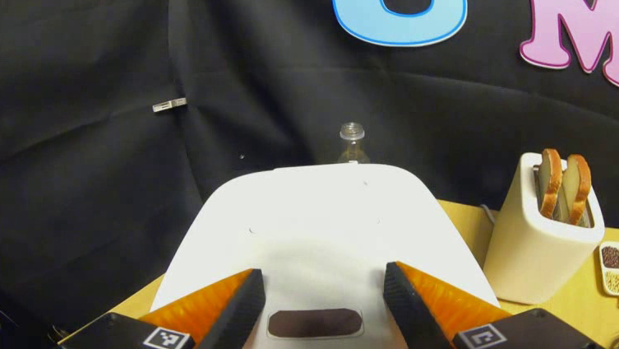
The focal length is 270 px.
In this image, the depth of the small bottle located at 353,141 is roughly 18 inches.
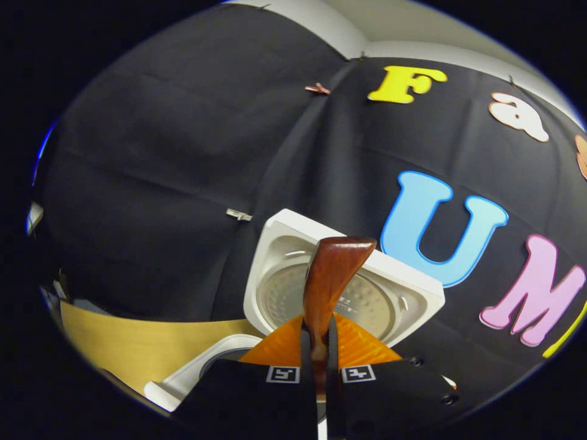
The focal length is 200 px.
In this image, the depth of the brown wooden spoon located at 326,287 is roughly 4 inches.
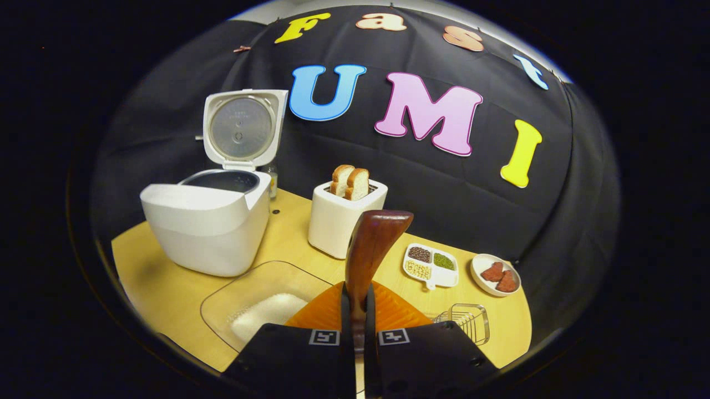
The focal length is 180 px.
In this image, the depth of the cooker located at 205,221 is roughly 7 inches.
